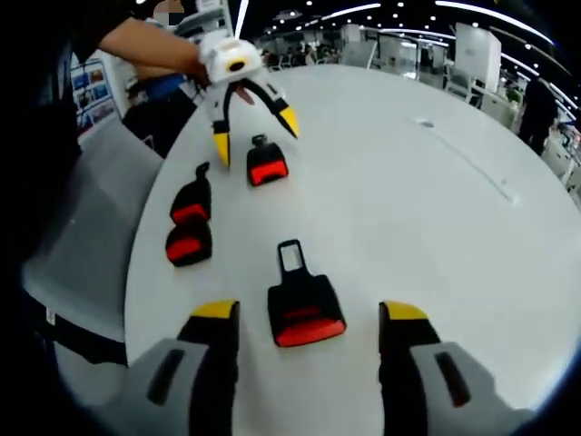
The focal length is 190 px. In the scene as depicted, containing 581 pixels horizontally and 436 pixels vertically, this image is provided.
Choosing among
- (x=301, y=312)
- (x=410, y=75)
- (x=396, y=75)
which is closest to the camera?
(x=301, y=312)

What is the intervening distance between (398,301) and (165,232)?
0.289 m

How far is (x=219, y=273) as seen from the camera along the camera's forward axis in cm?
17.2

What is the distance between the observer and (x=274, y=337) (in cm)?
10.8

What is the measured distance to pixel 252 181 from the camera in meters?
0.239

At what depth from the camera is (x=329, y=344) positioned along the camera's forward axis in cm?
12.0

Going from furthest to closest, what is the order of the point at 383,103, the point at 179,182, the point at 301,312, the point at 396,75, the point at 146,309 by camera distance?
1. the point at 396,75
2. the point at 383,103
3. the point at 179,182
4. the point at 146,309
5. the point at 301,312

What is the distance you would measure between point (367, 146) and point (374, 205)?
12.9cm

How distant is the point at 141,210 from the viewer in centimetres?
28.8

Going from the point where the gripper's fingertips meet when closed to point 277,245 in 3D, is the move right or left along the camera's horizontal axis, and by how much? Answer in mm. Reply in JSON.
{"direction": "left", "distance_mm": 25}

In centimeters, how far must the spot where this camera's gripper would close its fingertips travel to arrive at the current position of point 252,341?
5.5

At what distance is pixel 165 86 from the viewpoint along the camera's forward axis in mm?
733

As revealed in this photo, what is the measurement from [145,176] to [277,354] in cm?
44.9

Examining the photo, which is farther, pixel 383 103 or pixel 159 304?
pixel 383 103

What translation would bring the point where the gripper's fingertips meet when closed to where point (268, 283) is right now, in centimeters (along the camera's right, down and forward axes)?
(-3.2, -0.6, 3.5)

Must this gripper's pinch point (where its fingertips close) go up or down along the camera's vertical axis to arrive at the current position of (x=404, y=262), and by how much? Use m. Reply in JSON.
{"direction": "up", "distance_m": 0.024}

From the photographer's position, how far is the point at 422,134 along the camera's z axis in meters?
0.291

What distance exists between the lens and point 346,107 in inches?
15.99

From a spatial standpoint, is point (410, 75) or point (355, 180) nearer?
point (355, 180)

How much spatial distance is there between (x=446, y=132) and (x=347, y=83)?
50.3 centimetres

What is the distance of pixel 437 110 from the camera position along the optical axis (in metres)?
0.392

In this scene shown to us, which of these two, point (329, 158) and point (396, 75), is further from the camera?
point (396, 75)

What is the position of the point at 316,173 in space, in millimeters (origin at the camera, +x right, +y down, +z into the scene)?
(22, -62, 247)

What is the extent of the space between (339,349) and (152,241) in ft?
0.892

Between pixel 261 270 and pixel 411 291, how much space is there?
5.29 inches

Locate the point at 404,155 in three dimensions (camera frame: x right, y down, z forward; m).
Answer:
(0.160, -0.099, 0.250)

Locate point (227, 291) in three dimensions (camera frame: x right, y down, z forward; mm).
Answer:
(-67, 65, 160)
